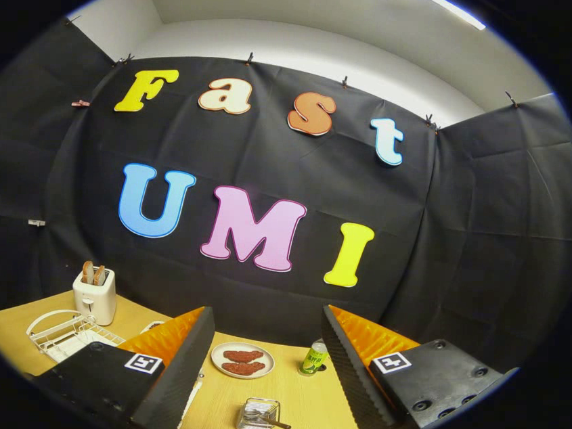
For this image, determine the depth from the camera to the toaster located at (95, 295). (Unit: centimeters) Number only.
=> 41.8
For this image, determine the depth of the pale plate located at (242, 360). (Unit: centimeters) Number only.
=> 52.9
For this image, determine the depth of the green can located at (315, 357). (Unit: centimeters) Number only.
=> 51.1
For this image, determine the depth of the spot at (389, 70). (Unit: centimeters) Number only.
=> 104.0
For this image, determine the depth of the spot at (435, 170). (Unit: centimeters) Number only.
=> 96.4
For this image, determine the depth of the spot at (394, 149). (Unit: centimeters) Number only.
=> 94.1
